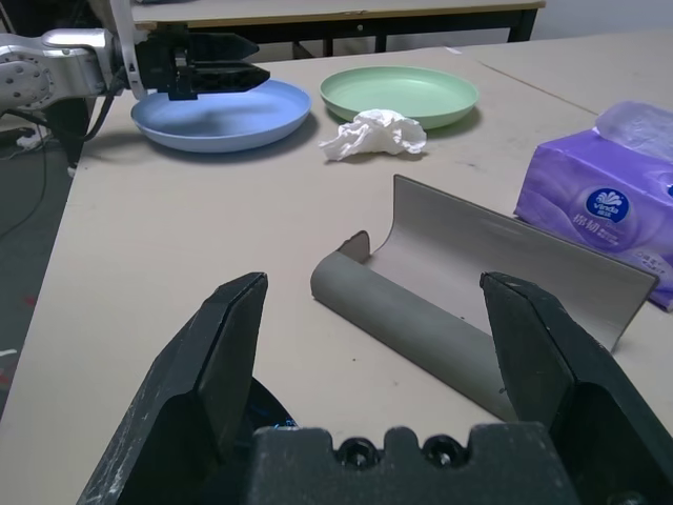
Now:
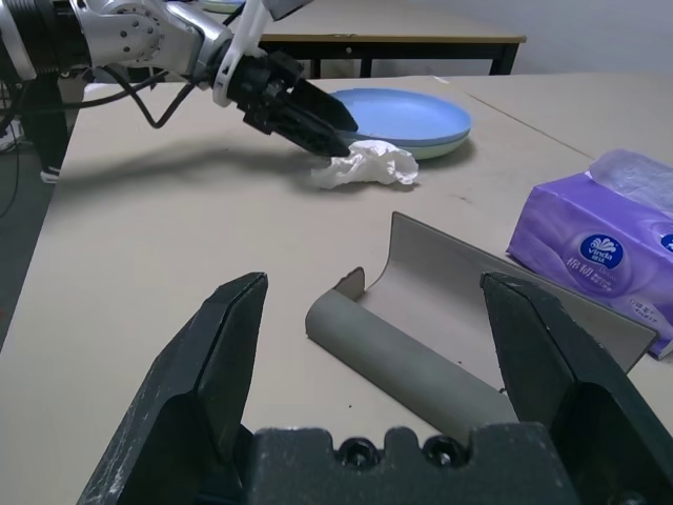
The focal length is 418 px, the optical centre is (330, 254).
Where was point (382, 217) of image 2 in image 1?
[389, 185]
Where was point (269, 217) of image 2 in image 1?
[278, 189]
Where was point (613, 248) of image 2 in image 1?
[619, 202]
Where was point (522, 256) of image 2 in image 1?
[529, 216]
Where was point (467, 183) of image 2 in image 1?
[476, 150]
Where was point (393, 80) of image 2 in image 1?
[404, 54]
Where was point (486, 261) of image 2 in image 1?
[490, 219]
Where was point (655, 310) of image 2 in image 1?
[663, 262]
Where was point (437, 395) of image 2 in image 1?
[438, 345]
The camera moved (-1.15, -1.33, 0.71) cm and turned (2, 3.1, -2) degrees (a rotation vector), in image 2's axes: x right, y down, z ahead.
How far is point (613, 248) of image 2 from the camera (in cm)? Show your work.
Match in image 1: (619, 202)
Lens distortion: small
Without the rotation = (619, 202) rotated by (-2, -3.1, 2) degrees = (587, 228)
Disparity in x = 587 - 613 = -26 px
Pixels from centre = 587 - 330 = 257 px
Depth = (focal length × move right - pixels from centre × move ahead) / disparity = (418 × (-1.15) - 257 × 0.71) / (-26) = (-480.7 - 182.47) / (-26) = -663.17 / (-26) = 25.5 cm
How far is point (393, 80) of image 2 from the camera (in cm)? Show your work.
Match in image 1: (404, 54)
Lens distortion: small
Without the rotation = (404, 54) rotated by (-2, -3.1, 2) degrees = (386, 75)
Disparity in x = 386 - 393 = -7 px, too small to triangulate
Estimated depth ≈ 76.6 cm
